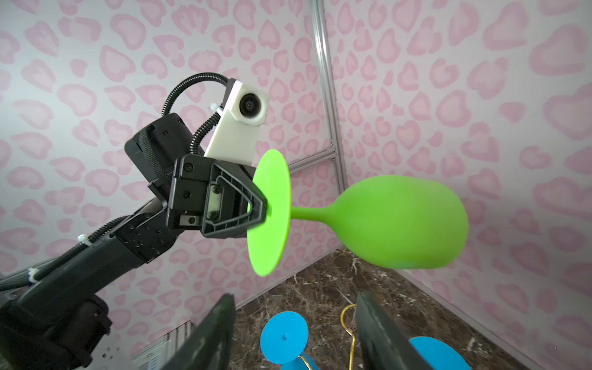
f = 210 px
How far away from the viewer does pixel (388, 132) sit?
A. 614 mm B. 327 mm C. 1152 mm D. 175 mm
A

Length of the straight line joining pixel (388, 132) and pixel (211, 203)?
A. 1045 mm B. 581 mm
B

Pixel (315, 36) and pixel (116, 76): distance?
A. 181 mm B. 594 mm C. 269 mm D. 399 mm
B

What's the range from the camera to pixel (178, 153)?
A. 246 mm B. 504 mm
A

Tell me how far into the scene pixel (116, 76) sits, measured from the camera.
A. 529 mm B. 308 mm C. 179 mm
A

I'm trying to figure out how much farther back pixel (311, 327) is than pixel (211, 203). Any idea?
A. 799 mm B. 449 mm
B

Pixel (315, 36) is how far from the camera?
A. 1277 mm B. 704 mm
B

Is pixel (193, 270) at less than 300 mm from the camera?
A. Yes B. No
B

